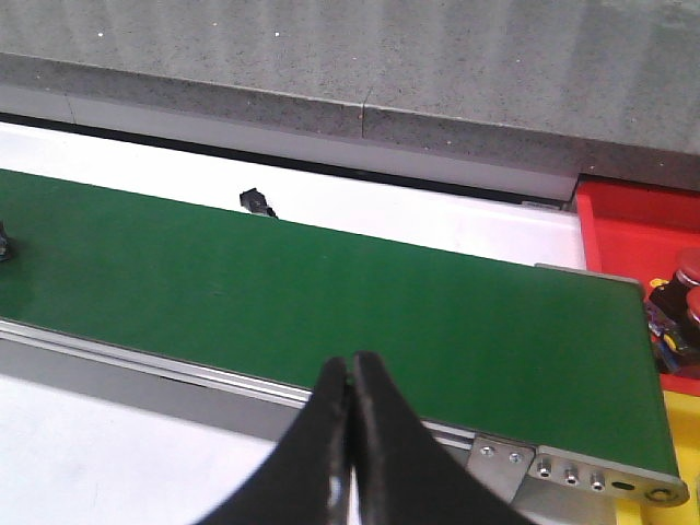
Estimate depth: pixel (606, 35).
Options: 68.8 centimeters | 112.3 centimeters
68.8 centimeters
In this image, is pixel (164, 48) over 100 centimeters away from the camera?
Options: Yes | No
No
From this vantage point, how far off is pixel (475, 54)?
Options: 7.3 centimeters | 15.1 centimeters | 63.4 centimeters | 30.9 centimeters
63.4 centimeters
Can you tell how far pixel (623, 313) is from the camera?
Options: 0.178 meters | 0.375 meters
0.375 meters
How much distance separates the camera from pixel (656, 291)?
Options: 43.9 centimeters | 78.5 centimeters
43.9 centimeters
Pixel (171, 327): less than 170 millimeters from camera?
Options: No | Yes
No
